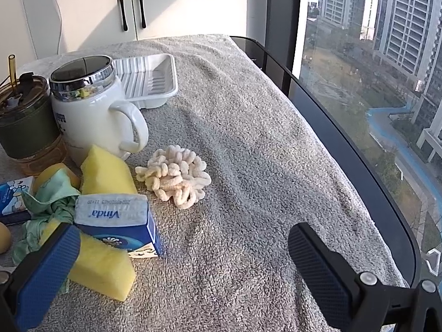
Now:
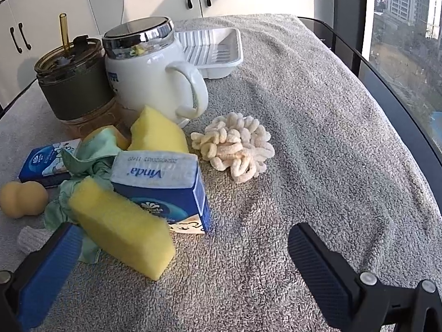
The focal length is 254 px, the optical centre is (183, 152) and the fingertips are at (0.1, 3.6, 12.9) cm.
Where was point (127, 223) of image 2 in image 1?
[95, 257]
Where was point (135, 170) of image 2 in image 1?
[96, 212]
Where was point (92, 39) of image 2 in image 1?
[37, 77]
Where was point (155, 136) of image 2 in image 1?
[106, 176]
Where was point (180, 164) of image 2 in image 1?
[133, 205]
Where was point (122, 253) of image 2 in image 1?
[92, 282]
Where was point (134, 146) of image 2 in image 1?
[88, 186]
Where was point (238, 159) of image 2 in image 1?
[180, 190]
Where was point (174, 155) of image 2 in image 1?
[127, 197]
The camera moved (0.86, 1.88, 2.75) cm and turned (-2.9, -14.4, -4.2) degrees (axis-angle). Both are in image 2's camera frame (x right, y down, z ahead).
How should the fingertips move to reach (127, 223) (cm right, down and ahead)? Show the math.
In image 1: (95, 257)
Lens distortion: too large to triangulate
Estimated depth ≈ 14.3 cm
Right of the camera ≈ -3.3 cm
Down from the camera ≈ 4.2 cm
From the fingertips = (right, down, depth) − fingertips = (-3.3, 4.2, 14.3) − (0.1, 3.6, 12.9) = (-3.4, 0.6, 1.4) cm
Between the fingers? maybe
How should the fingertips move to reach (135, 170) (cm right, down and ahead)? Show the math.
In image 1: (96, 212)
Lens distortion: too large to triangulate
Estimated depth ≈ 14.8 cm
Right of the camera = (x − centre x) × depth / focal length = (135 − 183) × 14.8 / 254 = -2.8 cm
Down from the camera = (y − centre y) × depth / focal length = (170 − 152) × 14.8 / 254 = 1.0 cm
From the fingertips = (right, down, depth) − fingertips = (-2.8, 1.0, 14.8) − (0.1, 3.6, 12.9) = (-2.9, -2.6, 1.9) cm
Between the fingers? no
